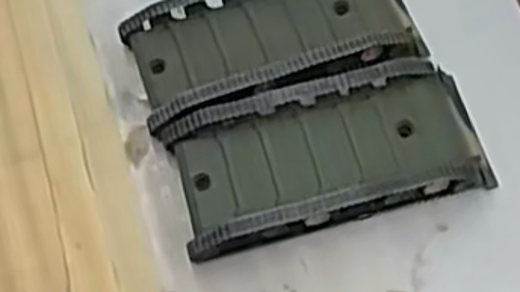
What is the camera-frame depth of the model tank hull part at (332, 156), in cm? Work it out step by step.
Edges: (185, 198), (471, 126)
True span parallel to the image plane: about 9.4 cm
Span in the image = sqrt((471 - 185)^2 + (198 - 126)^2) = 295 px
Focal length: about 910 px
Distance = focal length * true span / span in the image = 910 * 9.4 / 295 = 29.0 cm
